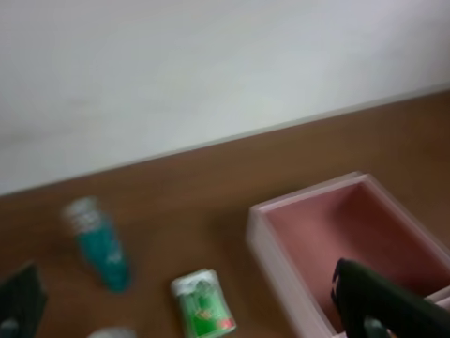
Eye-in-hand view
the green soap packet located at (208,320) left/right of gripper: right
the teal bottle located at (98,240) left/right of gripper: left
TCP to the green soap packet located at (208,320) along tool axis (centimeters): 20.7
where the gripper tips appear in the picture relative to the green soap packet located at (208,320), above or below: above
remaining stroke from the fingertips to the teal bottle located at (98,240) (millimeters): 238
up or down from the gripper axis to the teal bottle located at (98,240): down
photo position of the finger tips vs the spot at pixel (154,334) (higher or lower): higher
